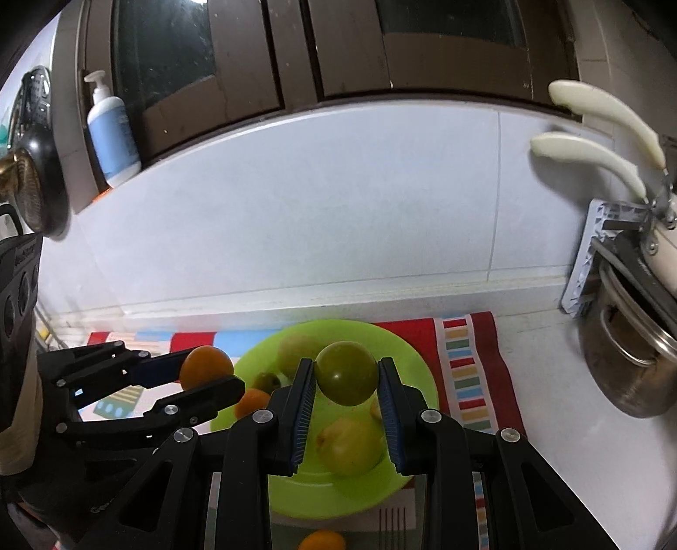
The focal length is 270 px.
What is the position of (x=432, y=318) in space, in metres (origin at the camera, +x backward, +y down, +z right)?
(-0.291, 0.049, 0.107)

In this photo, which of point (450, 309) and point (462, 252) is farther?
point (450, 309)

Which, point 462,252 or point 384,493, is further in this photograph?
point 462,252

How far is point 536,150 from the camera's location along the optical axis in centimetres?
18.2

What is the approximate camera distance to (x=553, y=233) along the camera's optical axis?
245 mm

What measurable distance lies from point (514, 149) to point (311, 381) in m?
0.272

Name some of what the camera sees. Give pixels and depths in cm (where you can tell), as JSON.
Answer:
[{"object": "green fruit", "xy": [346, 372], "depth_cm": 10.3}, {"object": "soap bottle", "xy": [111, 132]}, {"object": "loose orange", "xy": [321, 546]}, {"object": "cloth", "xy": [466, 368], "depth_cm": 24.3}]

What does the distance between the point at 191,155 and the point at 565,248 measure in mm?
455

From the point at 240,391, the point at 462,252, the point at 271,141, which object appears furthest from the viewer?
the point at 462,252

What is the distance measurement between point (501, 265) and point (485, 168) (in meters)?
0.121

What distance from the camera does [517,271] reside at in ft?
0.916

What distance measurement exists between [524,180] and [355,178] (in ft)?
0.588

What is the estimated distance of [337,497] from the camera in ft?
0.498

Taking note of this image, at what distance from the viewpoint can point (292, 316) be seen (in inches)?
12.67

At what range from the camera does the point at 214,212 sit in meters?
0.269

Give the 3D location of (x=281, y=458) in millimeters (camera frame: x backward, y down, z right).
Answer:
(-62, 51, -17)

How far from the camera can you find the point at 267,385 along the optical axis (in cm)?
24.1

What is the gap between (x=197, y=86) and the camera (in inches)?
9.57
